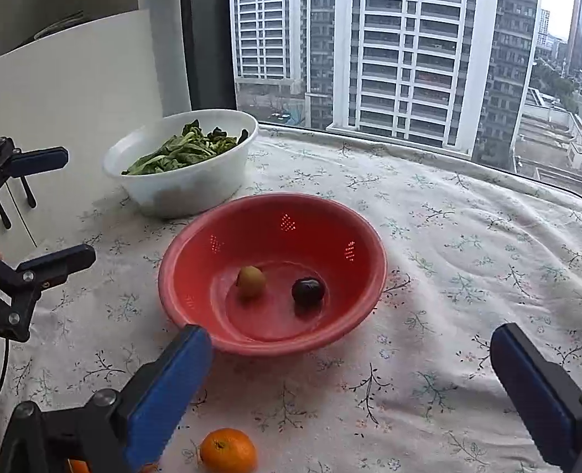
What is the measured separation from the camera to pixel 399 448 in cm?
19.6

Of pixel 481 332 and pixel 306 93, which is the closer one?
pixel 481 332

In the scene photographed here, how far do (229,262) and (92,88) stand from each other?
47.3cm

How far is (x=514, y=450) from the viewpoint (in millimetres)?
172

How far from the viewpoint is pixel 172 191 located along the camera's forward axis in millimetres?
393

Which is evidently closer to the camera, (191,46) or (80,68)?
(80,68)

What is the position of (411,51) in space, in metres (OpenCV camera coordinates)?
(0.221, -0.362, 0.559)

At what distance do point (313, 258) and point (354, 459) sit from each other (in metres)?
0.194

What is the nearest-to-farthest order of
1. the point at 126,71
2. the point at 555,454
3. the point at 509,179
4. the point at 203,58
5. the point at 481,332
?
the point at 555,454
the point at 481,332
the point at 509,179
the point at 126,71
the point at 203,58

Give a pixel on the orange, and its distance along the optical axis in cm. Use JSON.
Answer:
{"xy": [228, 452], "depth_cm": 18.0}

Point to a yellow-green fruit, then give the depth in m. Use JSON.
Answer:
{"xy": [251, 281], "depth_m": 0.309}

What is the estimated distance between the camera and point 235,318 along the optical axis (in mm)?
297

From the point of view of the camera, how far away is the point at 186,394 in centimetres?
9.1

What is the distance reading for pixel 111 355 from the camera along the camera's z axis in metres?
0.275

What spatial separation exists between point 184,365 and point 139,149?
0.477m

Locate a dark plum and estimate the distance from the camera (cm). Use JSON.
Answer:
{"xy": [307, 290], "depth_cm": 29.3}

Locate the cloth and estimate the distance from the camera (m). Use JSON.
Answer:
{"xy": [459, 287], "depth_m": 0.303}

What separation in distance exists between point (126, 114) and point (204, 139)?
274 millimetres

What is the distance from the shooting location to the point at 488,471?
166 millimetres

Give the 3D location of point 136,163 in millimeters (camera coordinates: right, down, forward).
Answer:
(-233, -105, 460)

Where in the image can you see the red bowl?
[270,337]

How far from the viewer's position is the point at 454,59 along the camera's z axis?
52.4cm
